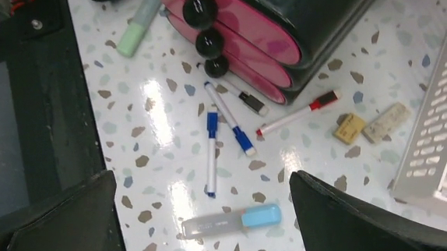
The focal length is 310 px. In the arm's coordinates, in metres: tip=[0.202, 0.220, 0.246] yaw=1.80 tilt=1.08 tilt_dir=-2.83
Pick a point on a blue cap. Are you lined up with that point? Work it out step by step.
Blue cap: pixel (263, 215)
Going straight down, the gripper lands at: (231, 192)
Gap right in the image: about 0.038 m
Gap up in the image: about -0.027 m
Image right, in the arm's axes = (cos(yaw), sin(yaw)) = (cos(1.80), sin(1.80)) = (-0.227, 0.974)
Image up, in the arm's axes = (-sin(yaw), cos(yaw)) = (-0.974, -0.227)
Move = gap right * image right + gap up * image up = 0.038 * (-0.227, 0.974) + (-0.027) * (-0.974, -0.227) = (0.018, 0.043) m
New position = tip + move = (0.202, 0.220) + (0.018, 0.043) = (0.220, 0.263) m
Length of the move = sqrt(0.018^2 + 0.043^2) = 0.047 m
Lined up (within 0.02 m)? 0.047 >= 0.02, so no
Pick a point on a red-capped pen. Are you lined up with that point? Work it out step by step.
Red-capped pen: pixel (299, 113)
Going straight down, the gripper lands at: (231, 192)
Gap right in the image: about 0.086 m
Gap up in the image: about 0.095 m
Image right, in the arm's axes = (cos(yaw), sin(yaw)) = (cos(1.80), sin(1.80)) = (-0.227, 0.974)
Image up, in the arm's axes = (-sin(yaw), cos(yaw)) = (-0.974, -0.227)
Move = gap right * image right + gap up * image up = 0.086 * (-0.227, 0.974) + 0.095 * (-0.974, -0.227) = (-0.112, 0.062) m
New position = tip + move = (0.202, 0.220) + (-0.112, 0.062) = (0.090, 0.282) m
Length of the move = sqrt((-0.112)^2 + 0.062^2) = 0.128 m
Lined up (within 0.02 m)? 0.128 >= 0.02, so no
